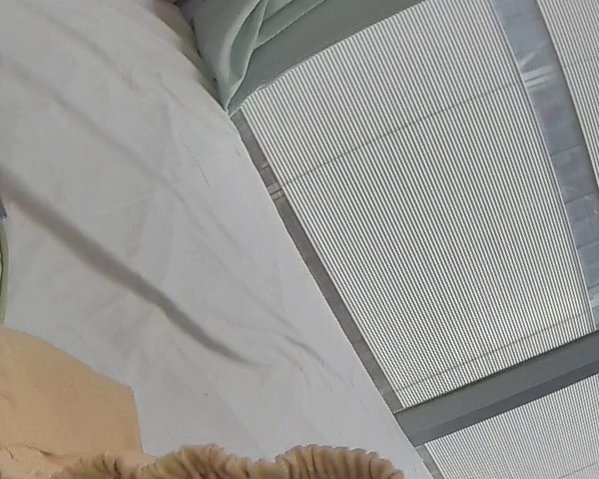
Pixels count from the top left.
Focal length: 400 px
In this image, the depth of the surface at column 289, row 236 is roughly 118.9 centimetres.
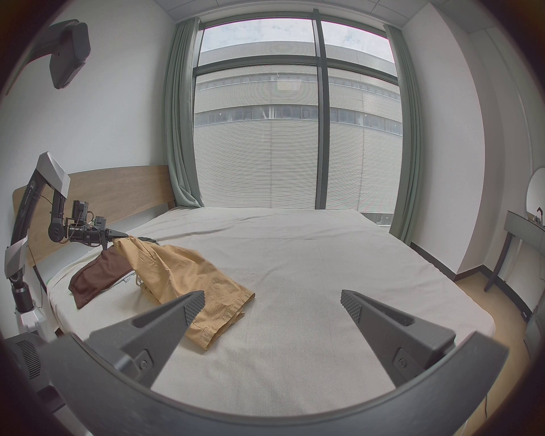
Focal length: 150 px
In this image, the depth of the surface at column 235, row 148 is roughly 140.5 centimetres.
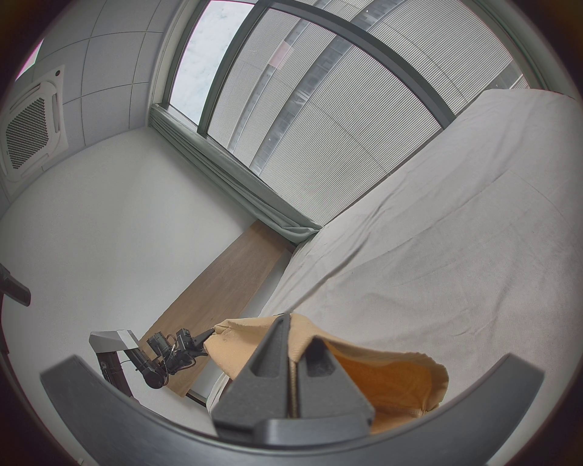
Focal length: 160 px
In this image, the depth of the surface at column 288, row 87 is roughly 91.5 centimetres.
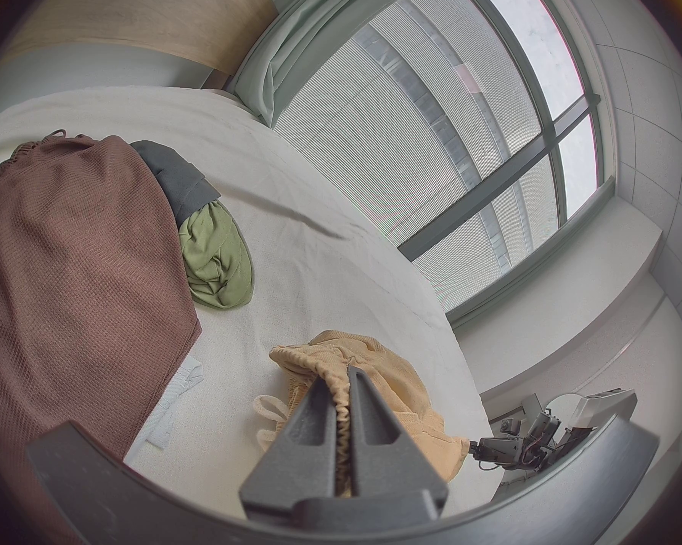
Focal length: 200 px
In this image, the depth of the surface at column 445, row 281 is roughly 169.6 centimetres.
